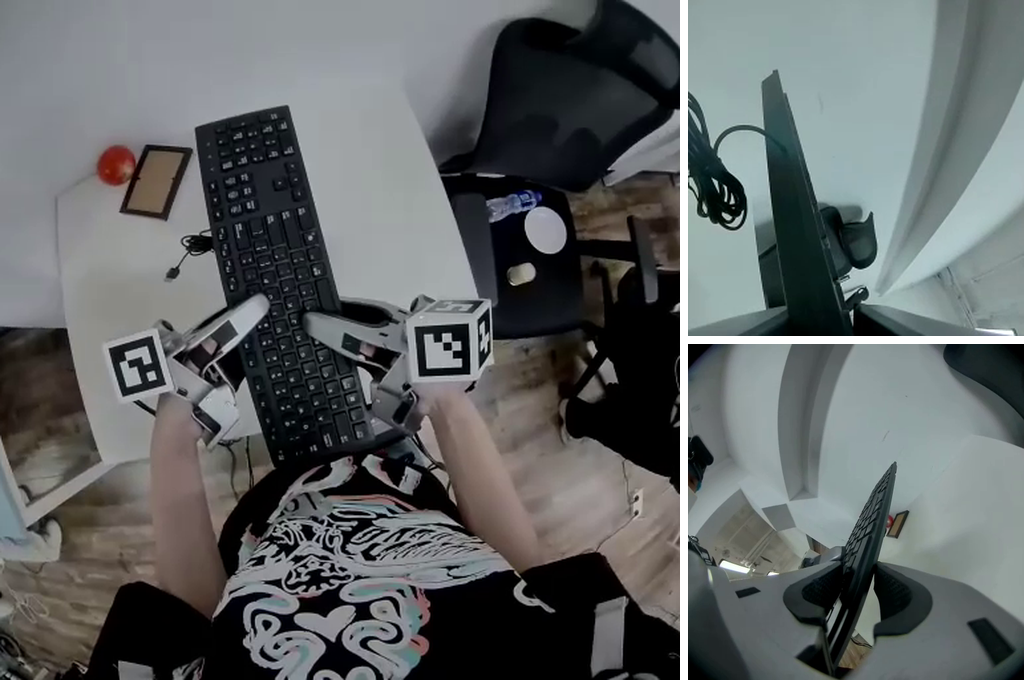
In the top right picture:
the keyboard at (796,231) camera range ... 10 cm
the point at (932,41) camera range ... 40 cm
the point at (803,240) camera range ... 10 cm
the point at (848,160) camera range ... 56 cm
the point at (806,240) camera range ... 10 cm
